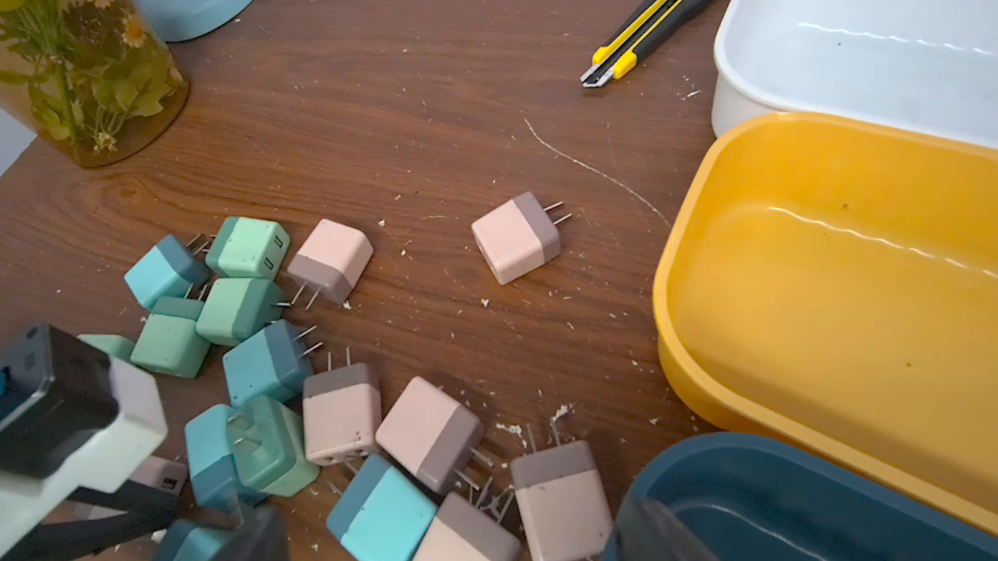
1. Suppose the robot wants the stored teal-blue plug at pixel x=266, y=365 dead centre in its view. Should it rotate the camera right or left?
Left
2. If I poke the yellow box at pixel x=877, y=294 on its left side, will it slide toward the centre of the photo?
No
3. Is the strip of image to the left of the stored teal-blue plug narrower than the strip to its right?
Yes
